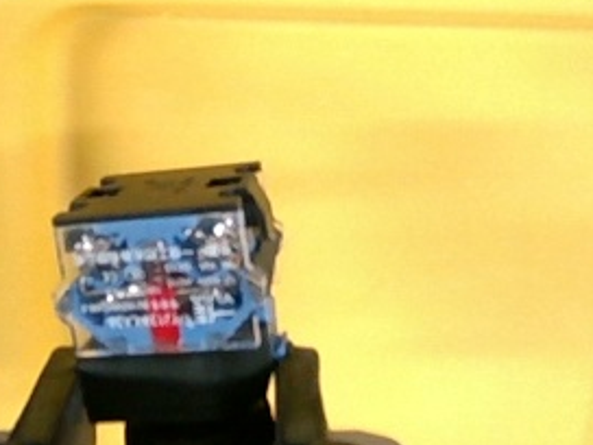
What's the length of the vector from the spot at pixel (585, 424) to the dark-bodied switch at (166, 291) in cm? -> 23.9
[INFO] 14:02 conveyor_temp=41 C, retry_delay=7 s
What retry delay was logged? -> 7 s
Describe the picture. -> A gripper at the lower left holds a small black electrical-looking part with a blue, clear-covered face and a red mark, against a yellow background.
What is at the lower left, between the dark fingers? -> A black part with a blue, clear-covered face
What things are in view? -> A black and blue device with a clear cover, gripper fingers, a yellow surface
